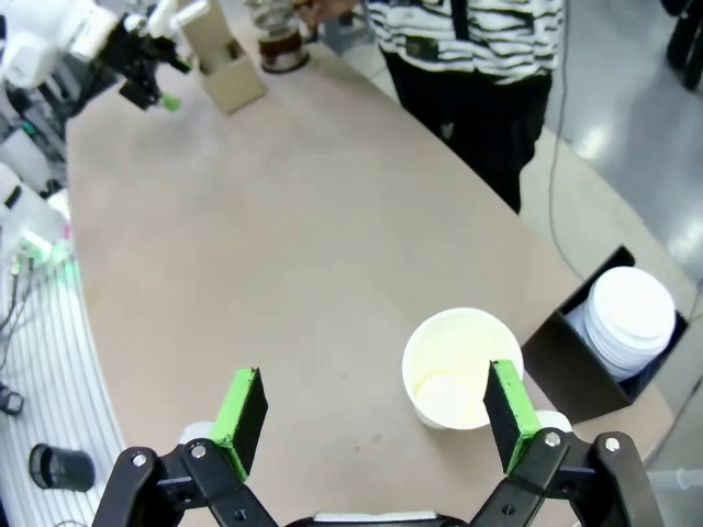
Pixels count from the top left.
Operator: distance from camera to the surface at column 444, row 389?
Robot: Maybe 15.8 in.
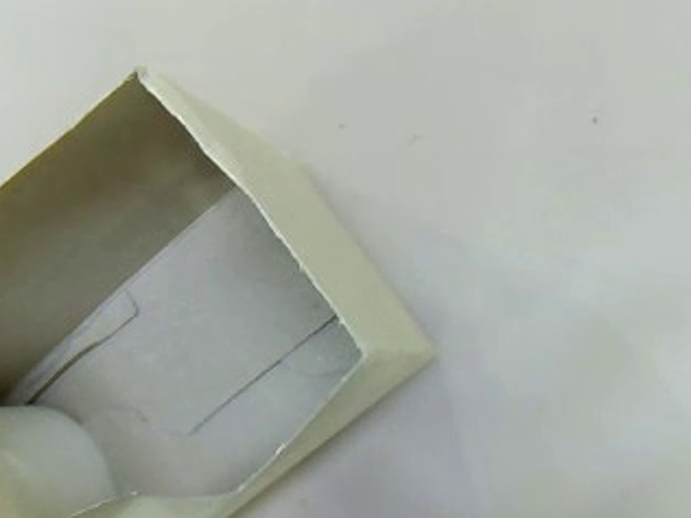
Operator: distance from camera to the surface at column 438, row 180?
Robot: Maybe 9.8 in.
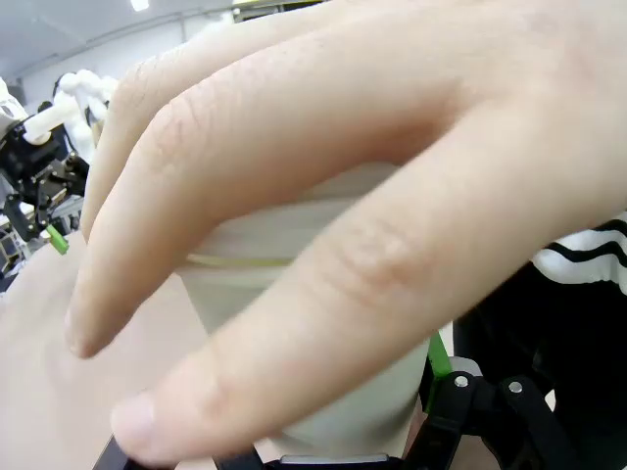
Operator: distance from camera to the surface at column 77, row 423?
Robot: Maybe 9.3 in.
